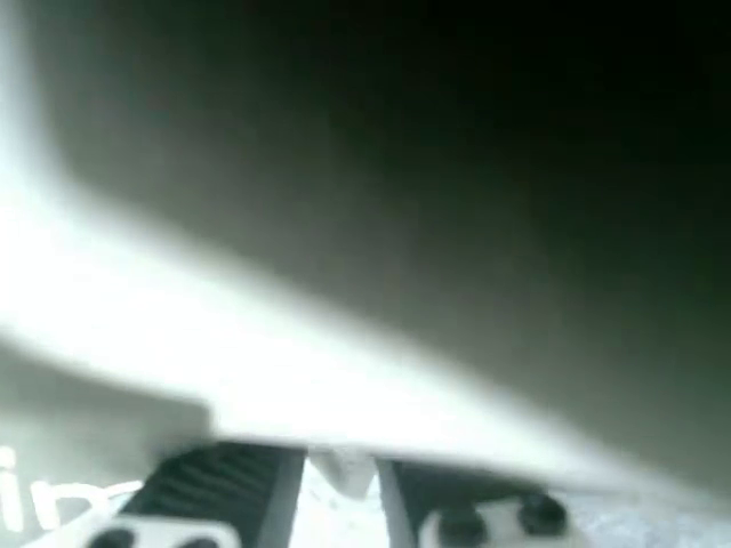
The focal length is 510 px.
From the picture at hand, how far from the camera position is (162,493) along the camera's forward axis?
10.0cm

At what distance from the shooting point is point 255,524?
0.308ft

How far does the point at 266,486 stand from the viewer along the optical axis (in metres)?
0.103

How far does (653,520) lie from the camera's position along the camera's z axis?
0.517ft
